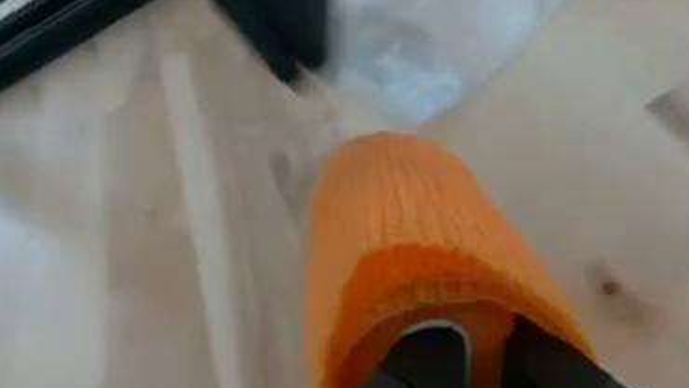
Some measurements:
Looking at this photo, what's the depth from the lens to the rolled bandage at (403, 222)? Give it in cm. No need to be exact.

It's roughly 11 centimeters from the lens.

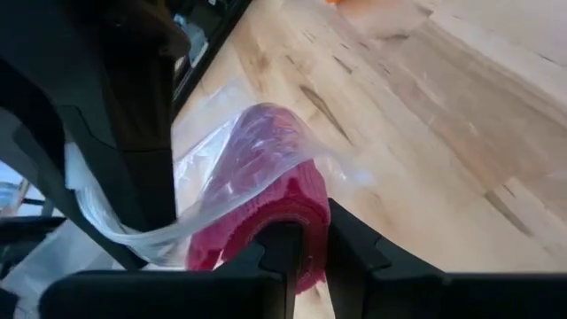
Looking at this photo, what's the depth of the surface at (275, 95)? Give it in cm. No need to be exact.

It's roughly 34 centimeters from the lens.

